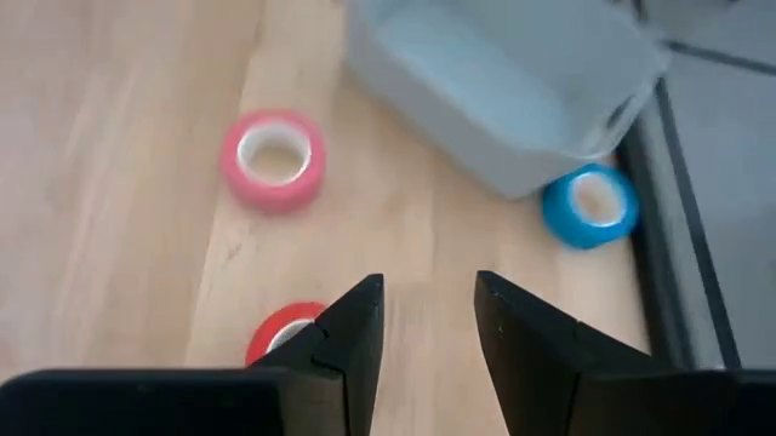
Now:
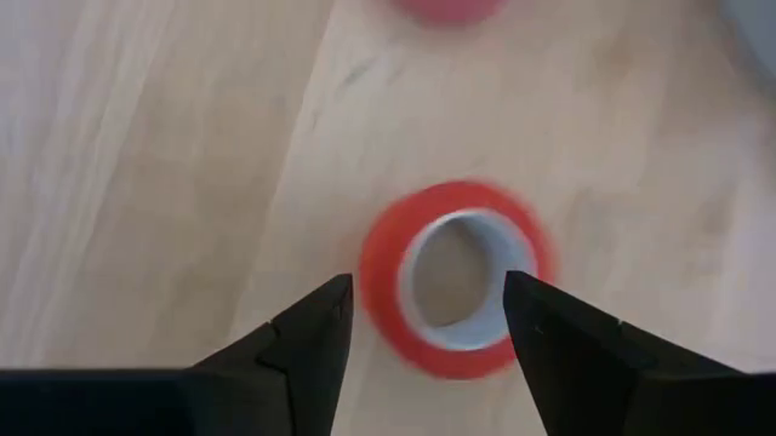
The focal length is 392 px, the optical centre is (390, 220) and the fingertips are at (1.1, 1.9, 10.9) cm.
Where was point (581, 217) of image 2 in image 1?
[394, 302]
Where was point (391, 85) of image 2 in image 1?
[255, 255]
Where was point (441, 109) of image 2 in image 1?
[290, 262]
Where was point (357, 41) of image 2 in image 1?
[231, 233]
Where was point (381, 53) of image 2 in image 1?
[245, 239]
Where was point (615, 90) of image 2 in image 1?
[400, 221]
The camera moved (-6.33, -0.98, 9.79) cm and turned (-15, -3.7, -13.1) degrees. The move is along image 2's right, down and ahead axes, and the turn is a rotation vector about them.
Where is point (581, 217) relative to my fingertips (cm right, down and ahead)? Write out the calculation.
Match in image 1: (394, 302)
Lens distortion: small
Without the rotation = (394, 302) rotated by (15, 3.7, 13.1) degrees = (412, 201)
Parallax in x = 412 − 581 = -169 px
Pixels from centre = 412 − 390 = 22 px
Depth = (focal length × move right − pixels from centre × move ahead) / parallax = (392 × (-6.33) − 22 × 9.79) / (-169) = (-2481.36 − 215.38) / (-169) = -2696.74 / (-169) = 16.0 cm
Right of the camera = (x − centre x) × depth / focal length = (581 − 390) × 16.0 / 392 = 7.8 cm
Down from the camera = (y − centre y) × depth / focal length = (217 − 220) × 16.0 / 392 = -0.1 cm
Offset = (right, down, depth) − fingertips = (7.8, -0.1, 16.0) − (1.1, 1.9, 10.9) = (6.7, -2.0, 5.1) cm
Between the fingers? no
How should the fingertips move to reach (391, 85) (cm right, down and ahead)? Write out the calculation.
Match in image 1: (255, 255)
Lens distortion: small
Without the rotation = (255, 255) rotated by (15, 3.7, 13.1) degrees = (288, 124)
Parallax in x = 288 − 391 = -103 px
Pixels from centre = 288 − 390 = -102 px
Depth = (focal length × move right − pixels from centre × move ahead) / parallax = (392 × (-6.33) − (-102) × 9.79) / (-103) = (-2481.36 − (-998.58)) / (-103) = -1482.78 / (-103) = 14.4 cm
Right of the camera = (x − centre x) × depth / focal length = (391 − 390) × 14.4 / 392 = 0.0 cm
Down from the camera = (y − centre y) × depth / focal length = (85 − 220) × 14.4 / 392 = -5.0 cm
Offset = (right, down, depth) − fingertips = (0.0, -5.0, 14.4) − (1.1, 1.9, 10.9) = (-1.1, -6.9, 3.5) cm
Between the fingers? no
